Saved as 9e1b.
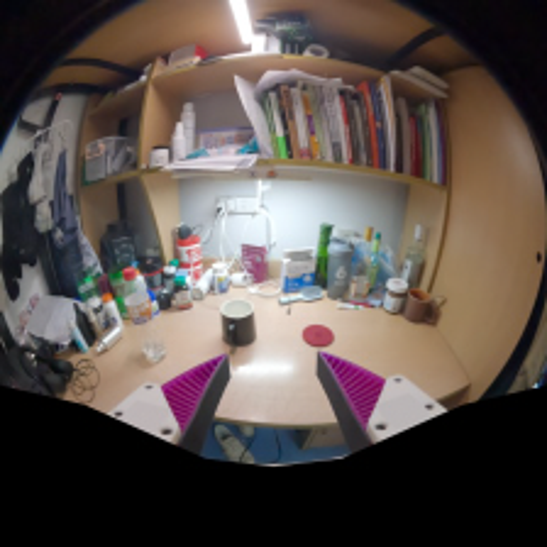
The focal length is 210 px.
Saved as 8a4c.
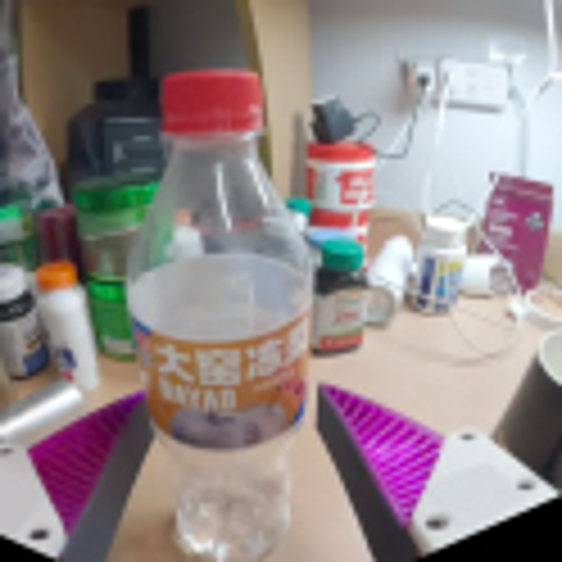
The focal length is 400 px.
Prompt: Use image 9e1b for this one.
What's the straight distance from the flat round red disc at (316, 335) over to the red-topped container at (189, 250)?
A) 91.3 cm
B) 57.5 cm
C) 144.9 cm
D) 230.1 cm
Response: B

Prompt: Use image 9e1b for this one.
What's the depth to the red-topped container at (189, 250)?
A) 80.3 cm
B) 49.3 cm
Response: A

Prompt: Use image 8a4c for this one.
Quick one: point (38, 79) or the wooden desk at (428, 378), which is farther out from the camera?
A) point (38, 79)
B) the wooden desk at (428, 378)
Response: A

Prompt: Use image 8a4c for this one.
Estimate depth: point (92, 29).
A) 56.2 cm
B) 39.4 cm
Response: A

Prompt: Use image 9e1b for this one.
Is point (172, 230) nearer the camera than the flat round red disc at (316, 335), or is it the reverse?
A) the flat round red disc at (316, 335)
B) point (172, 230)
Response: A

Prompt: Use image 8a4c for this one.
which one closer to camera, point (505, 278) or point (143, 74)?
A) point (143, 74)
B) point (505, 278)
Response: B

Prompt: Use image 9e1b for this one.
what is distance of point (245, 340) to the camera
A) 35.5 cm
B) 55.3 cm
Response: B

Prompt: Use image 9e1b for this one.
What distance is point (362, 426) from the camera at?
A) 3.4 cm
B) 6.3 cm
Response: B

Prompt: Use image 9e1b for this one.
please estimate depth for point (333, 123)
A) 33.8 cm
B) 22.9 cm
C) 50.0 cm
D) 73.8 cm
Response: C

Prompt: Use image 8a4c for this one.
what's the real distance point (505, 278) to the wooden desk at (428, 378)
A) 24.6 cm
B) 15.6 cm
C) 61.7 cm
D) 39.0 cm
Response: A

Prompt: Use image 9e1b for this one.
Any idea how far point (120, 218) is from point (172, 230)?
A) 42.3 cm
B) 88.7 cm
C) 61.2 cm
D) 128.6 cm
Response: A

